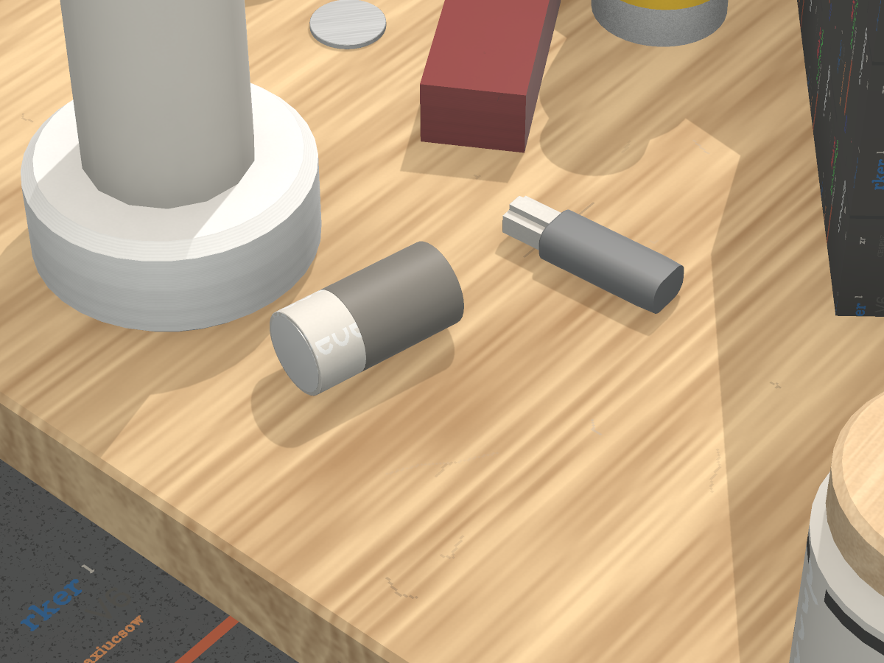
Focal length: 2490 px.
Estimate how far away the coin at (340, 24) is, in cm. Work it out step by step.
Actual size: about 2.5 cm
Edge pixels: (309, 24), (385, 24)
Size in pixels = 385 - 309 = 76 px
Depth = focal length * actual size / size in pixels = 2490 * 2.5 / 76 = 81.9 cm
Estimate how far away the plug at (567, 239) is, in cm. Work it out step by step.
Actual size: about 5.8 cm
Edge pixels: (508, 210), (676, 294)
Size in pixels = sqrt((676 - 508)^2 + (294 - 210)^2) = 188 px
Depth = focal length * actual size / size in pixels = 2490 * 5.8 / 188 = 76.8 cm
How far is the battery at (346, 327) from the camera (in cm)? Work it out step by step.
Actual size: about 5.5 cm
Edge pixels: (280, 361), (455, 274)
Size in pixels = sqrt((455 - 280)^2 + (361 - 274)^2) = 195 px
Depth = focal length * actual size / size in pixels = 2490 * 5.5 / 195 = 70.2 cm
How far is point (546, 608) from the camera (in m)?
0.645
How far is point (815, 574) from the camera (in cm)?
52.0
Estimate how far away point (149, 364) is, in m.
0.712
